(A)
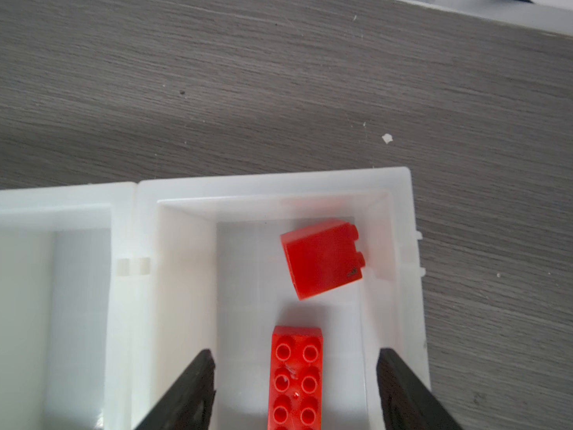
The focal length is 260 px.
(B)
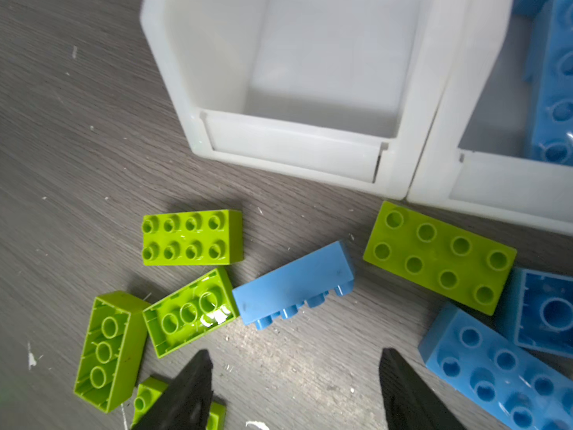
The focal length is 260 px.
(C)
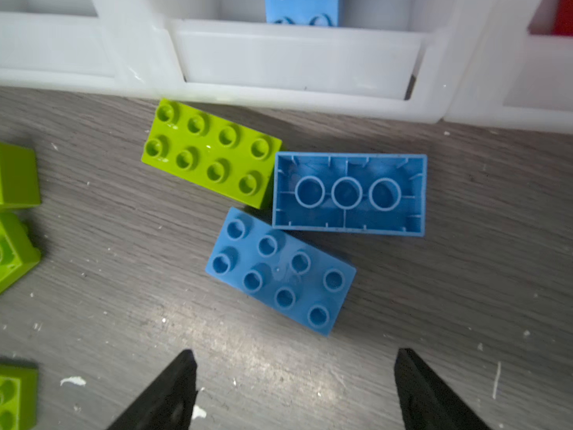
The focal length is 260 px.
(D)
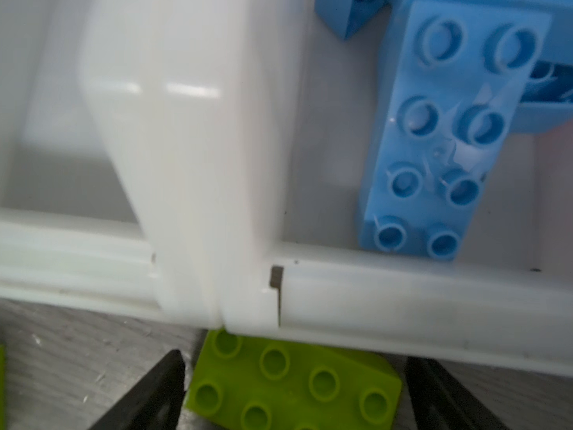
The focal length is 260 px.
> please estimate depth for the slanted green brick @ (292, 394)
Around 8.3 cm
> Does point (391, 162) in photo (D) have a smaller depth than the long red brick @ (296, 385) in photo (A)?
Yes
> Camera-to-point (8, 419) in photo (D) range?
Around 10.9 cm
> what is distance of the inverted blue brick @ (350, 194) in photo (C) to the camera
Around 11.7 cm
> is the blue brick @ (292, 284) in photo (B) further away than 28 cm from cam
No
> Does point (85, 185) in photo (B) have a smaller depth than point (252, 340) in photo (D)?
No
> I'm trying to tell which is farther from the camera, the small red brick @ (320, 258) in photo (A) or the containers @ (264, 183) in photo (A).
The small red brick
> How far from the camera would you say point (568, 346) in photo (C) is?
Around 11.6 cm
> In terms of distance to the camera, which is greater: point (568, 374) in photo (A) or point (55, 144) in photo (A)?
Point (55, 144) in photo (A)
